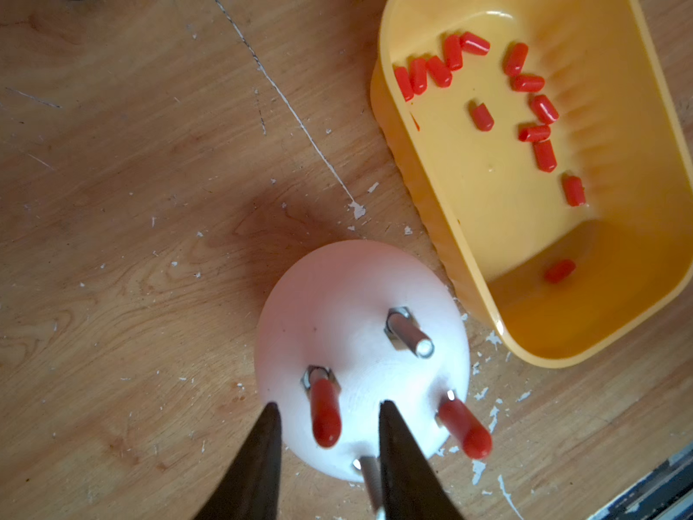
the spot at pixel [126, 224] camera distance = 19.5 centimetres
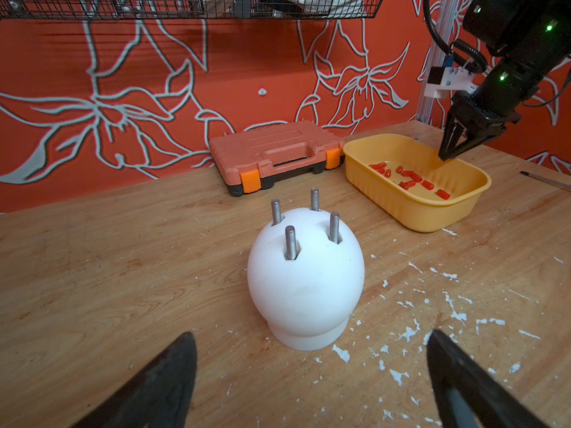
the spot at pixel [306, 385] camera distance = 22.3 centimetres
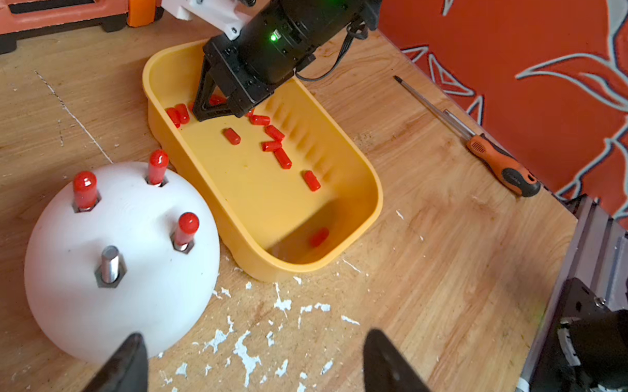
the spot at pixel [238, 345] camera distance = 29.0 centimetres
